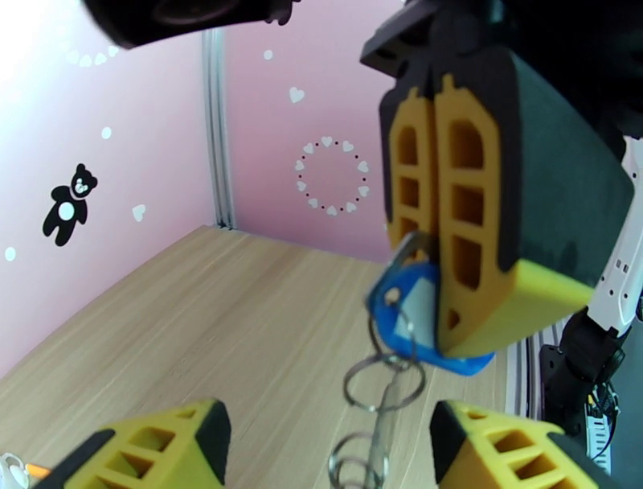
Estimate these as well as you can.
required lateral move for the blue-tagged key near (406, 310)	Right
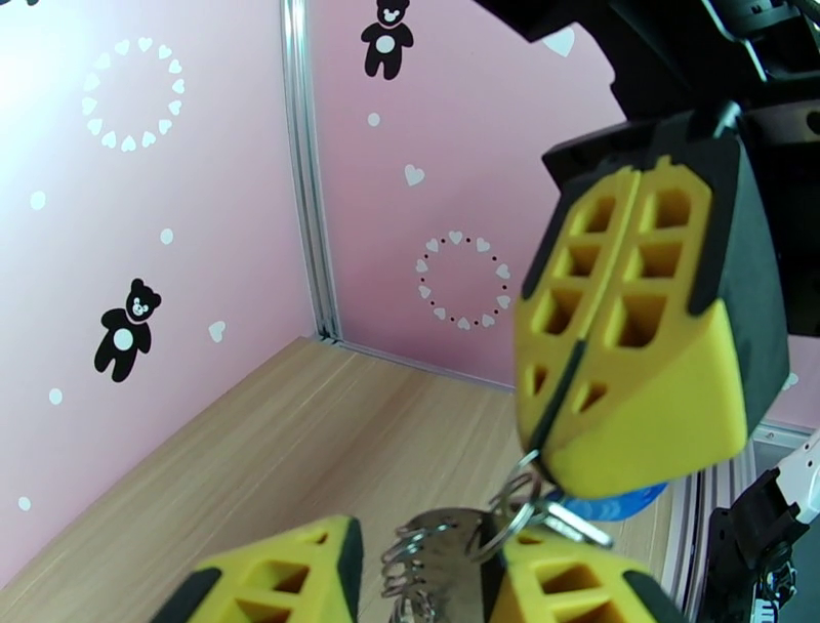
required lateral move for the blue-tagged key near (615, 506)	Right
